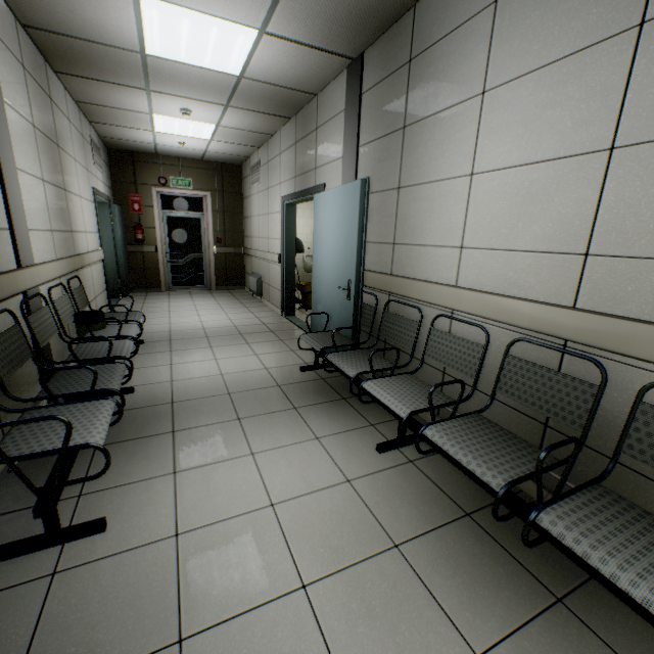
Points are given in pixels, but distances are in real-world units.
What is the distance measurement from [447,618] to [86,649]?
1385 mm

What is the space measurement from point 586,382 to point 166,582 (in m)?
2.20

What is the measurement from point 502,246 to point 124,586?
2.67 metres

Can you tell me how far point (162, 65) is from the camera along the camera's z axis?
3.66 metres

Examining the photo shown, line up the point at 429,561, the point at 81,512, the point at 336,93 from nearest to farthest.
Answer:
the point at 429,561
the point at 81,512
the point at 336,93

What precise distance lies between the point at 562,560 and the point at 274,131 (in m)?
6.55

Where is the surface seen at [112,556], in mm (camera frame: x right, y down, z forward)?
(-1014, 1087, 1549)

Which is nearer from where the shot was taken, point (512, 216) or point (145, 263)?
point (512, 216)

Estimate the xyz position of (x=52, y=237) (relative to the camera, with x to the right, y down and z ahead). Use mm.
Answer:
(-2852, -929, 3398)

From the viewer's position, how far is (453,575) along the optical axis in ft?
4.98

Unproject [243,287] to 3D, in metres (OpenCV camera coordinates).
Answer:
(-2.40, -1.13, 9.41)

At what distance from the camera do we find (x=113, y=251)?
283 inches

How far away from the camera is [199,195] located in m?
8.48

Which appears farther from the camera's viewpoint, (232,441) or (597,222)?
(232,441)

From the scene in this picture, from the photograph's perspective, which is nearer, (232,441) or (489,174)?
(489,174)

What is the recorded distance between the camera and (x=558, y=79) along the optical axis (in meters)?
1.72

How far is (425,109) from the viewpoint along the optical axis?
2584mm

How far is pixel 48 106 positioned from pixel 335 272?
12.0ft

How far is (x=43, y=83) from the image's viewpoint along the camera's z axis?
353 centimetres

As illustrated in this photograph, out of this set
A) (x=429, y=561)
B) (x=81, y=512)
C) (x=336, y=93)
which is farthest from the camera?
(x=336, y=93)

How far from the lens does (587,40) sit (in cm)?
159

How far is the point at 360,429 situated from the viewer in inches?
105

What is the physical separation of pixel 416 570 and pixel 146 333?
4.79 m
